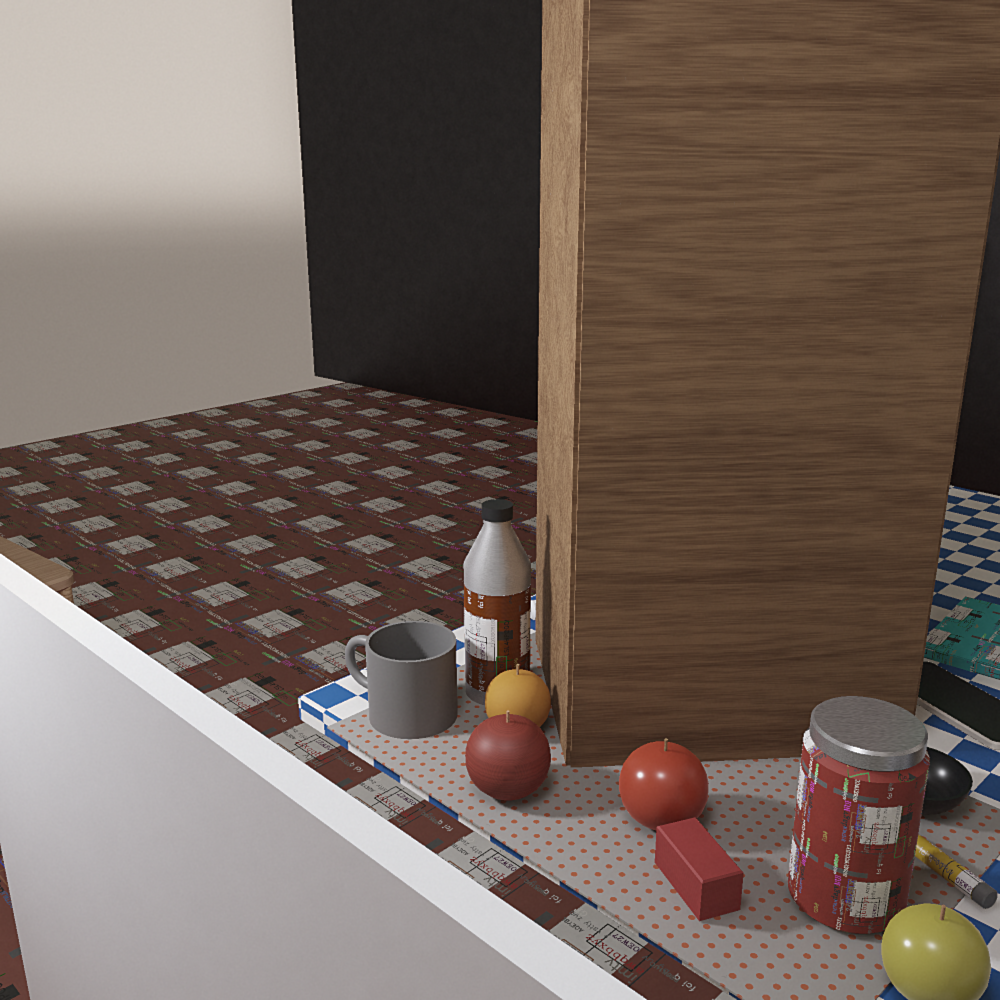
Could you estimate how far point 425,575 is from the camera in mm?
3361

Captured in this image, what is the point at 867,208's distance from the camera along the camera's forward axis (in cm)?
76.4

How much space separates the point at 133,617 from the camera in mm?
3063

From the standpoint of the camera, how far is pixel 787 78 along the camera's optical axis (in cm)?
73.0

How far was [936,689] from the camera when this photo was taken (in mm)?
1020

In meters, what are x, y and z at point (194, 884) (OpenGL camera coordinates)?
(-0.168, -0.212, -0.563)

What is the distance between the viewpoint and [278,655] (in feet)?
9.29

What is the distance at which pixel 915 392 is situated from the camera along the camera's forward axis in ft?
2.67

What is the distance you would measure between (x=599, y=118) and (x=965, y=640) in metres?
0.72

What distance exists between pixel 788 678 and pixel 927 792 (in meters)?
0.14

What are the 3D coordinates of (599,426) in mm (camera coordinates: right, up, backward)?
(78, 58, -803)

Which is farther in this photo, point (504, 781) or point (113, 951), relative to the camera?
point (504, 781)

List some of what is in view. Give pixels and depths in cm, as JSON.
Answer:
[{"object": "block", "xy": [698, 869], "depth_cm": 72.3}, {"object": "bottle", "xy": [496, 601], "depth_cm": 96.6}]

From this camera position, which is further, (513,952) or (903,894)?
(903,894)

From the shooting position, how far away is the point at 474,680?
100.3cm

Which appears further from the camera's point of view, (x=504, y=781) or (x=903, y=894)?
(x=504, y=781)

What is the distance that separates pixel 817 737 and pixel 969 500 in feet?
3.44

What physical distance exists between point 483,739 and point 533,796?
72mm
